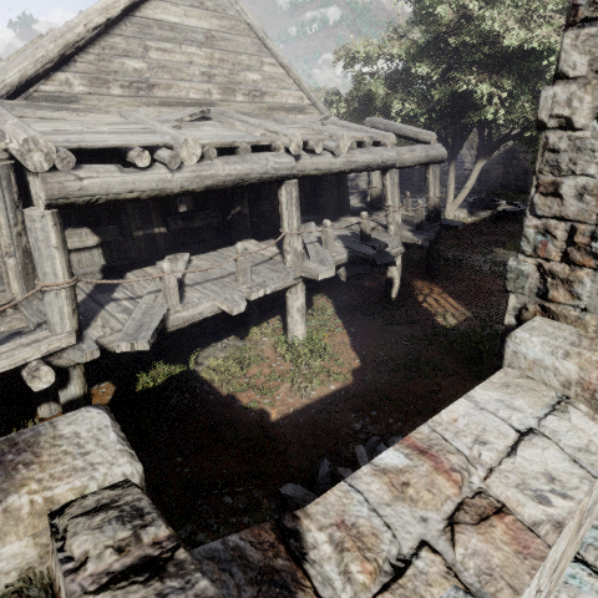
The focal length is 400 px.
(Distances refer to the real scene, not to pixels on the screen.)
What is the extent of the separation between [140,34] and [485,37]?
12783 millimetres

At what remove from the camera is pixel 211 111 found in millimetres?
8557

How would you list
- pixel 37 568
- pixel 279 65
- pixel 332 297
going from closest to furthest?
pixel 37 568 → pixel 279 65 → pixel 332 297

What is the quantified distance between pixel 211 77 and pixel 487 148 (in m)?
14.1

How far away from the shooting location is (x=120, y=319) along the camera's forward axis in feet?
20.0

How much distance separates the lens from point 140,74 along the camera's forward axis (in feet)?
25.1

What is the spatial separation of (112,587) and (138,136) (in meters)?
6.61

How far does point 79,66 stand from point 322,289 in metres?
8.41

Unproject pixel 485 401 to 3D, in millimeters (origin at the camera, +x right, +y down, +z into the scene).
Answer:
(1240, 680, 2770)

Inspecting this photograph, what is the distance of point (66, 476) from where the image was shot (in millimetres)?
1076

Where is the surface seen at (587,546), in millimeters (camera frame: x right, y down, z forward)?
(1967, 1684, 2918)

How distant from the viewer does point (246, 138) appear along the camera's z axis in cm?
715

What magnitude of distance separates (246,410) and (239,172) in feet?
14.2

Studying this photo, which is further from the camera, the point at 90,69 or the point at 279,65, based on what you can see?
the point at 279,65

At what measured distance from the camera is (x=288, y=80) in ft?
33.6

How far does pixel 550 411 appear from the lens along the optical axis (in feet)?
9.06

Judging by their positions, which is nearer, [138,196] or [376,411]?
[138,196]

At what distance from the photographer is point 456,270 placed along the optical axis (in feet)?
46.6

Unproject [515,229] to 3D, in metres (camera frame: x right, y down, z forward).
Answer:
(10.18, -3.32, 19.24)

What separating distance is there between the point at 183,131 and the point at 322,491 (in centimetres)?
627

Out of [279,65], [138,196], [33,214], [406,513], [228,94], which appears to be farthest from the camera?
[279,65]

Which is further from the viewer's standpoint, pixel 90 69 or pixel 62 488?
pixel 90 69

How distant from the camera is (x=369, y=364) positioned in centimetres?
877
